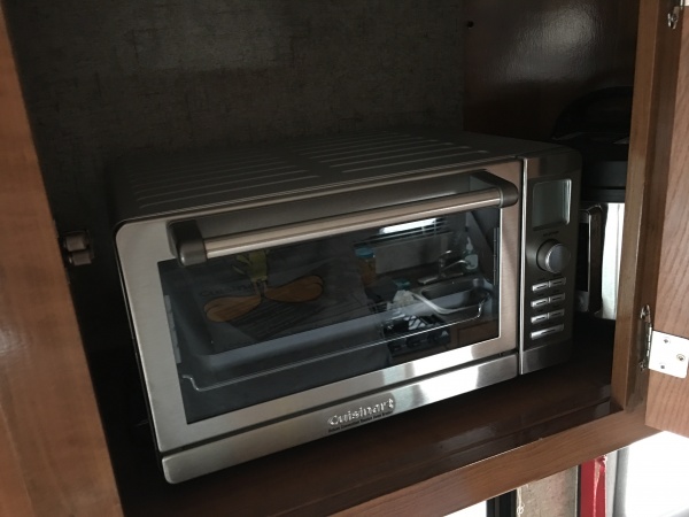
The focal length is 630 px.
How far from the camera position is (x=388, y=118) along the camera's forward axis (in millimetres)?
1005

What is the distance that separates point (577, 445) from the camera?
67 cm

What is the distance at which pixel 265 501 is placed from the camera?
0.58 metres

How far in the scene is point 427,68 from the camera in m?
1.01

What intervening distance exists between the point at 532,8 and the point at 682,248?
52cm

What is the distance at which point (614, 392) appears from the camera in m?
0.68

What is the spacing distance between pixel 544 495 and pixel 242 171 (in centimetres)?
67

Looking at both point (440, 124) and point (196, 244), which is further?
point (440, 124)

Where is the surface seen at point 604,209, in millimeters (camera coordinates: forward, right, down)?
(737, 306, -57)

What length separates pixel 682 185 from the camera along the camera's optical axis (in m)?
0.55

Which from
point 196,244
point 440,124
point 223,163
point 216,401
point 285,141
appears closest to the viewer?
point 196,244

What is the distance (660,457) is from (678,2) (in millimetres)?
850

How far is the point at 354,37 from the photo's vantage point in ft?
3.10

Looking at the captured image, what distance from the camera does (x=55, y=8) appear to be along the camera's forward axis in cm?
77

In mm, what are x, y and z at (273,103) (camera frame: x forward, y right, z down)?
(917, -104, -226)

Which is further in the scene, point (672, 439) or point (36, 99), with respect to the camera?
point (672, 439)

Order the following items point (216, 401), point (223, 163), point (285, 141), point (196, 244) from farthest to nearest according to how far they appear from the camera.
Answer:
point (285, 141), point (223, 163), point (216, 401), point (196, 244)

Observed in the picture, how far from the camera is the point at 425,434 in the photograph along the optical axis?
2.16 feet

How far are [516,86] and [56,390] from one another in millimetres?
808

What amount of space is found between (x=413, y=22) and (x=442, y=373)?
580mm

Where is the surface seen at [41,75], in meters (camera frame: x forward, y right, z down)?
(0.79, -0.38, -0.23)

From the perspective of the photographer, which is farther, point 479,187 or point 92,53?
point 92,53

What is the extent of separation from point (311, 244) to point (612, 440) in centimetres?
40
